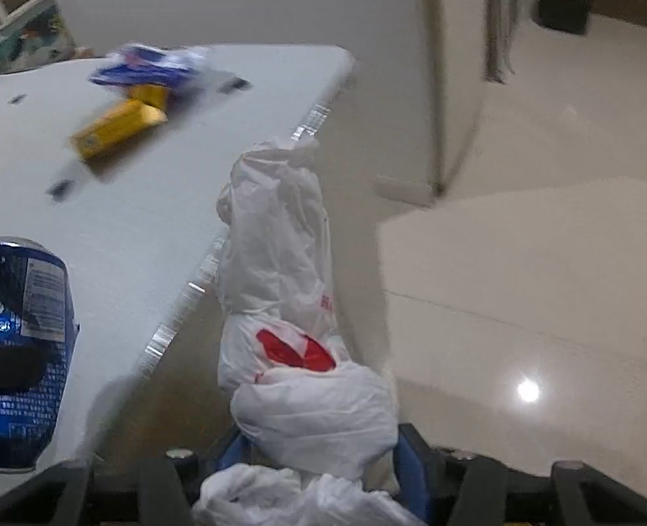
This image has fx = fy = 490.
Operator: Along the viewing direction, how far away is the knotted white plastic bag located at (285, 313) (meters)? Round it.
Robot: About 0.14 m from the camera.
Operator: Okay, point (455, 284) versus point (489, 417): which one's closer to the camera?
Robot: Point (489, 417) sits closer.
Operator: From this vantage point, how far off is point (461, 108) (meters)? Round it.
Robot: Roughly 1.30 m from the viewpoint.
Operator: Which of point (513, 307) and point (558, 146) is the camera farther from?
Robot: Point (558, 146), it's more distant.
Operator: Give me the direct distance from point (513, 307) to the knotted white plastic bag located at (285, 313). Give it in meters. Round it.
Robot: It's about 1.05 m.
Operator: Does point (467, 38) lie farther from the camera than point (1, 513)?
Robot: yes
